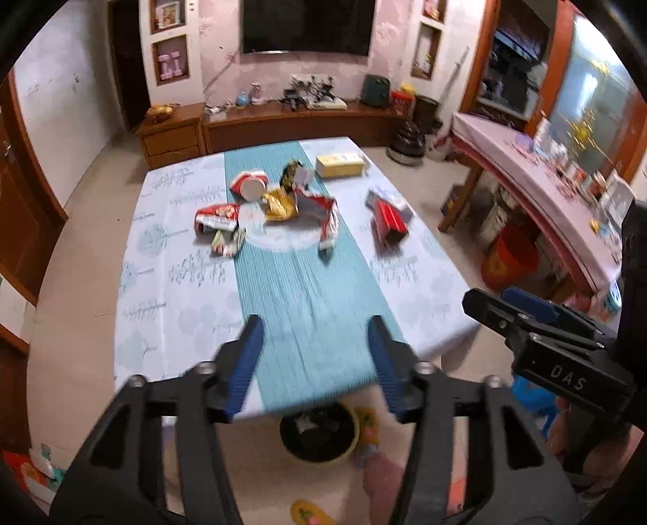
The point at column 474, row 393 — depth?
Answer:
It's about 6.6 cm away.
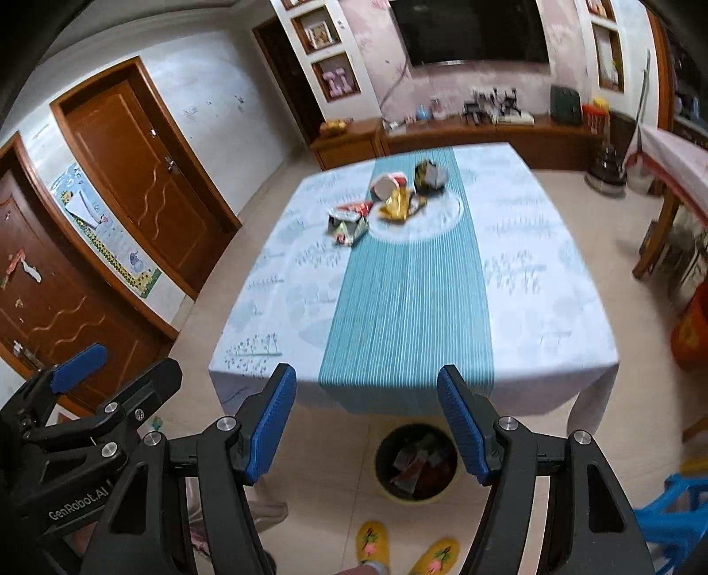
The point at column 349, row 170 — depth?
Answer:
It's about 71.7 cm away.
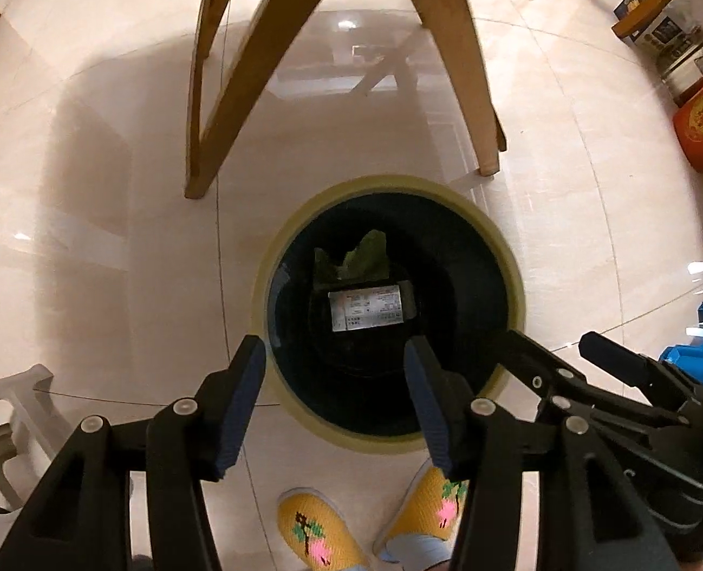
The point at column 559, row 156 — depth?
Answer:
It's about 59.1 cm away.
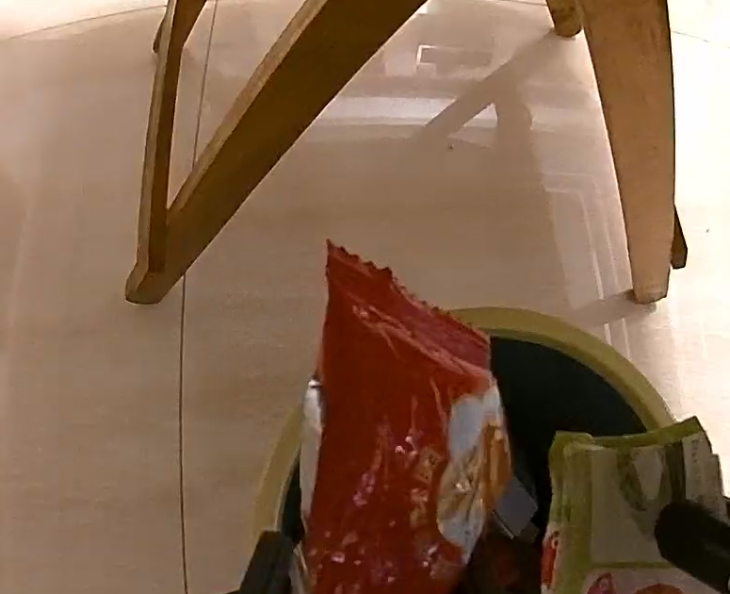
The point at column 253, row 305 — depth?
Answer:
It's about 53.5 cm away.
